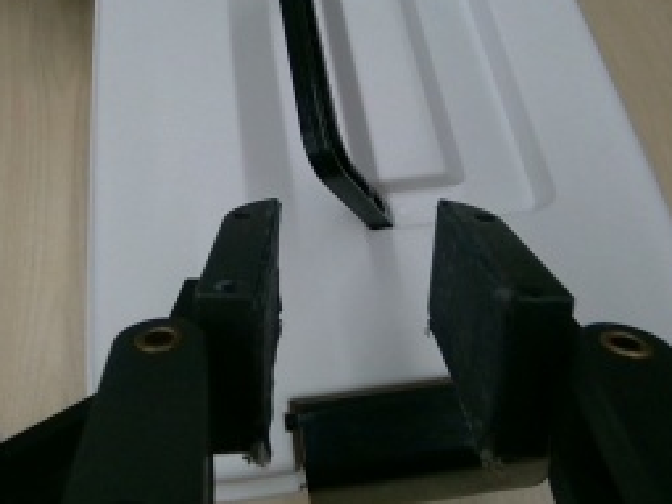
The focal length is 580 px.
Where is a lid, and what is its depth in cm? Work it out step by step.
Location: (175, 151)
Edges: (90, 193), (660, 193)
Span in the image = 660 - 90 = 570 px
True span ~ 17.7 cm
Depth = focal length * true span / span in the image = 580 * 17.7 / 570 = 18.0 cm
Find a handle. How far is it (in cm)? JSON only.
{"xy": [309, 85], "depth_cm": 14.5}
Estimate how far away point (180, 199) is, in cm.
17.7
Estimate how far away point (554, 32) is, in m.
0.20
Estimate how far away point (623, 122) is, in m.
0.19
